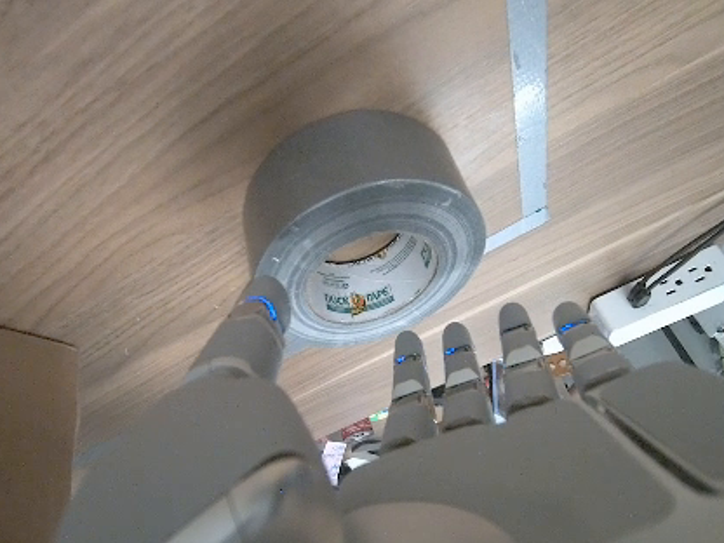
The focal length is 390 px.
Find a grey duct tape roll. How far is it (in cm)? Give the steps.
Location: (364, 232)
Endpoints: (261, 274), (458, 176)
Span in the image = √((458 - 261)² + (274 - 176)²) = 220 px
Real span ≈ 10.8 cm
Depth = focal length · real span / span in the image = 390 · 10.8 / 220 = 19.1 cm
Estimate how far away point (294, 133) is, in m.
0.194
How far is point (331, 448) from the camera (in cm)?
74.1
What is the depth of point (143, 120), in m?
0.171
